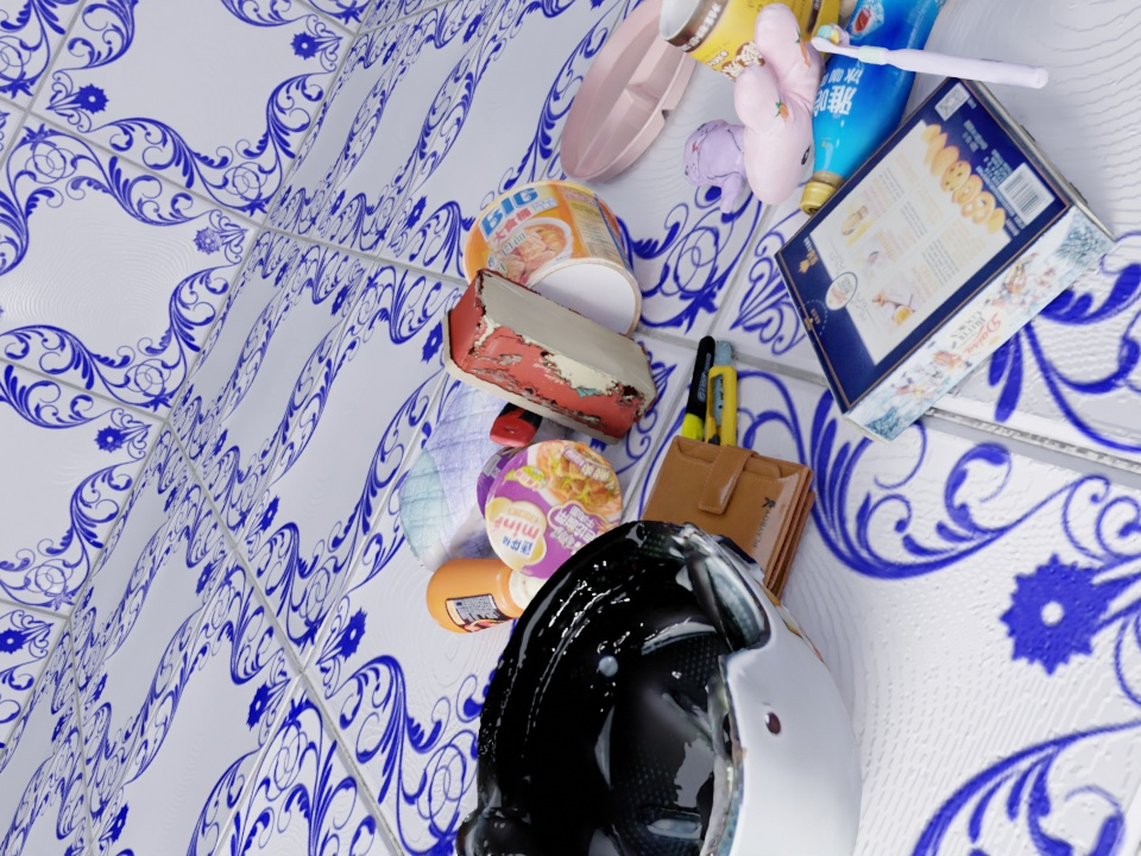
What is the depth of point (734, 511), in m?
0.72
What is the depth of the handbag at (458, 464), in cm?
103.2
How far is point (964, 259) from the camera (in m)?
0.67
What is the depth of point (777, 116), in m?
0.78
